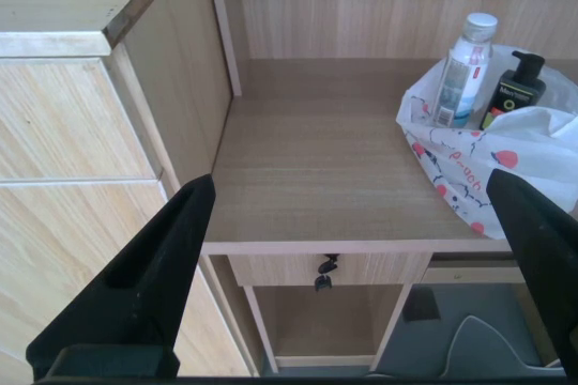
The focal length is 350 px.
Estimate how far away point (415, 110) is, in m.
0.523
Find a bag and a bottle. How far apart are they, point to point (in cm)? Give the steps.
Bag: at (542, 142), depth ≈ 39.7 cm
Bottle: at (470, 54), depth ≈ 43.6 cm
Gap in the image plane ≈ 13.4 cm
Depth gap = 43.6 − 39.7 = 3.9 cm
Straight-line distance = √(gap in the image plane² + depth gap²) = √(13.4² + 3.9²) = 14.0 cm
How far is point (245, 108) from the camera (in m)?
0.599
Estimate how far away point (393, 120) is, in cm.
58.5
